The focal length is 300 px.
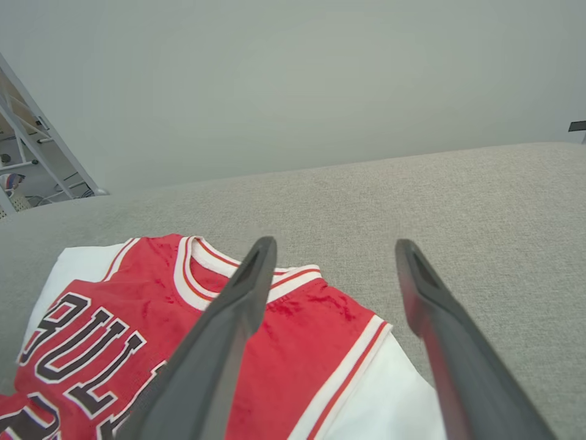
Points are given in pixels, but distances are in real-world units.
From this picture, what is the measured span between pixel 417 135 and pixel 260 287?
599 mm

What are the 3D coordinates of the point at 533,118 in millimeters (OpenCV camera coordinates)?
(459, -195, 521)

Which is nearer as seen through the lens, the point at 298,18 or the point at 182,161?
the point at 298,18

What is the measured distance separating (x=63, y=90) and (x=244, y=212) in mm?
598

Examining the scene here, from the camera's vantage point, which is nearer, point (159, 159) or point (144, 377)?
point (144, 377)

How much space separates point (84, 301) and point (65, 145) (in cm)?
71.9

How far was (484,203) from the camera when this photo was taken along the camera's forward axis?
298mm

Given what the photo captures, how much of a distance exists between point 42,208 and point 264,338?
21.99 inches

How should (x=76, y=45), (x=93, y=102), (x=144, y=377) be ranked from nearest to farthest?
(x=144, y=377), (x=76, y=45), (x=93, y=102)

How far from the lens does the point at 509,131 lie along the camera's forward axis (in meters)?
0.55

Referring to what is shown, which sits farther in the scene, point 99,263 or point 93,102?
point 93,102

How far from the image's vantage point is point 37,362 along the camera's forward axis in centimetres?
22.3

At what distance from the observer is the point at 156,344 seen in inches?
9.34

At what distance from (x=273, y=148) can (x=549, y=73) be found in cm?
54.0

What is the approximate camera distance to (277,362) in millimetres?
207

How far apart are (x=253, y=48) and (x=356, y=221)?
40.9 centimetres

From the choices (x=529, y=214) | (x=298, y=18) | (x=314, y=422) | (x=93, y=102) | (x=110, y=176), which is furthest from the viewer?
(x=110, y=176)

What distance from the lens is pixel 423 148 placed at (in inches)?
23.78

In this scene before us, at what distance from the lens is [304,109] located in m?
0.60

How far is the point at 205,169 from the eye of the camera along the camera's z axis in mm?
752

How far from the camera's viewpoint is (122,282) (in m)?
0.31

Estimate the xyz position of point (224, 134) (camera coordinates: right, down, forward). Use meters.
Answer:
(-0.148, -0.188, 0.675)

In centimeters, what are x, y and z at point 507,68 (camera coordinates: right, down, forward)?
(37.5, -26.6, 47.9)
